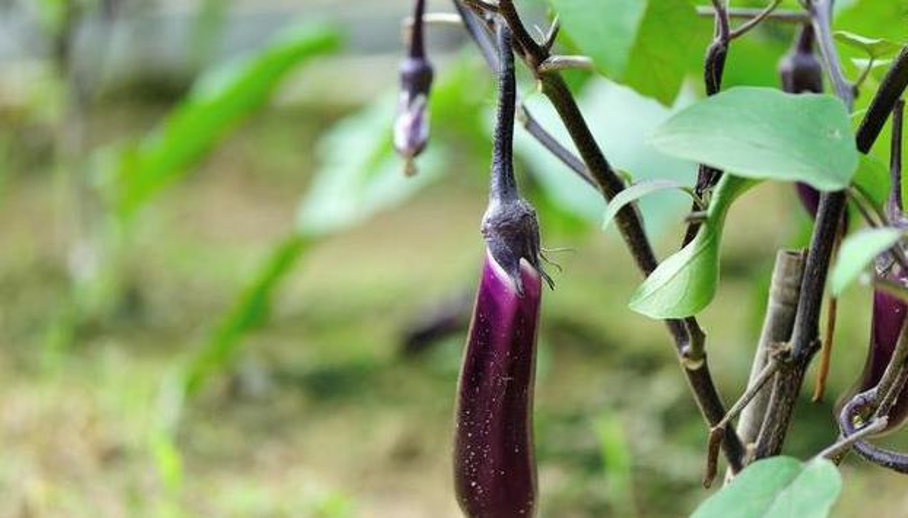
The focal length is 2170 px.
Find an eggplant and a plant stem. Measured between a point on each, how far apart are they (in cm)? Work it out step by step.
Eggplant: at (803, 82), depth ~ 110.1 cm
Plant stem: at (772, 333), depth ~ 101.3 cm
Offset across the image ~ 12.8 cm
Depth offset = 110.1 - 101.3 = 8.8 cm
Straight-line distance = sqrt(offset across the image**2 + depth offset**2) = sqrt(12.8**2 + 8.8**2) = 15.5 cm
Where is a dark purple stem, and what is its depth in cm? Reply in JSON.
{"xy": [504, 124], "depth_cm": 91.3}
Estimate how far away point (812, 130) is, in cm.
82.5
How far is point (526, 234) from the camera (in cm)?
90.6
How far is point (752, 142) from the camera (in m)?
0.815
